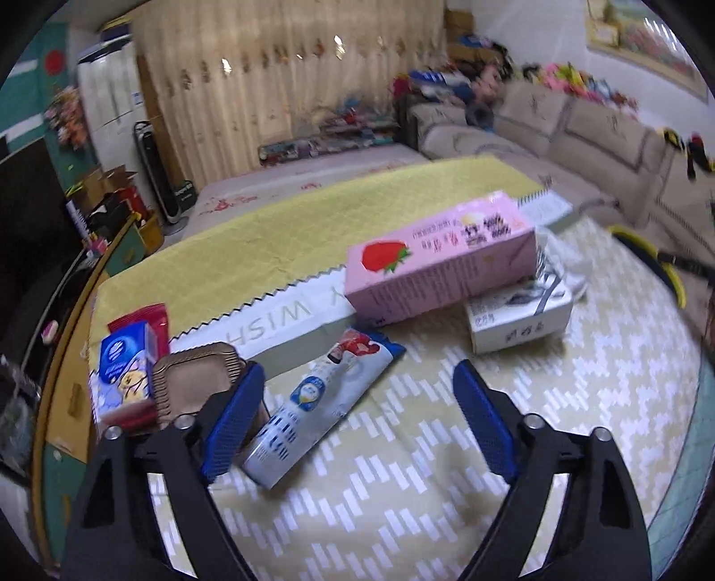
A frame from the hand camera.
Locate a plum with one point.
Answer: no plum in view
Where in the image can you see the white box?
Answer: x=519, y=317
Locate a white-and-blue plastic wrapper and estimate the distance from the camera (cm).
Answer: x=322, y=402, 13.0 cm
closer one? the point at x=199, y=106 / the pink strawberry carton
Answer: the pink strawberry carton
